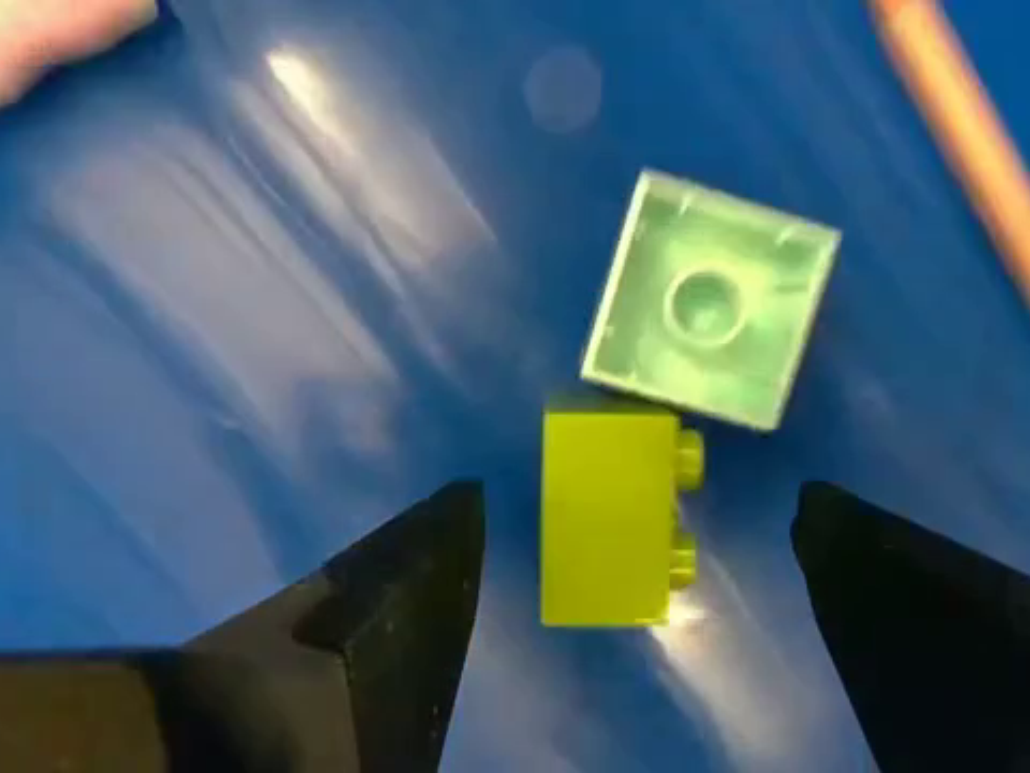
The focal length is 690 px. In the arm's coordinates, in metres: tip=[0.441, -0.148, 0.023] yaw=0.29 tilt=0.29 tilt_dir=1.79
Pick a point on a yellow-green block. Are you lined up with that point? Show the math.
Yellow-green block: at (610, 518)
Going straight down, the gripper lands at: (646, 505)
Offset right in the picture ≈ -0.006 m
Offset up in the picture ≈ 0.001 m
Picture right, in the arm's axes = (cos(yaw), sin(yaw)) = (cos(0.29), sin(0.29)) = (0.958, 0.286)
Picture up, in the arm's axes = (-sin(yaw), cos(yaw)) = (-0.286, 0.958)
Move = offset right * picture right + offset up * picture up = -0.006 * (0.958, 0.286) + 0.001 * (-0.286, 0.958) = (-0.006, -0.001) m
Goal = tip + move = (0.441, -0.148) + (-0.006, -0.001) = (0.435, -0.149) m
Distance to move = sqrt((-0.006)^2 + (-0.001)^2) = 0.006 m
Lined up (within 0.02 m)? 0.006 < 0.02, so yes
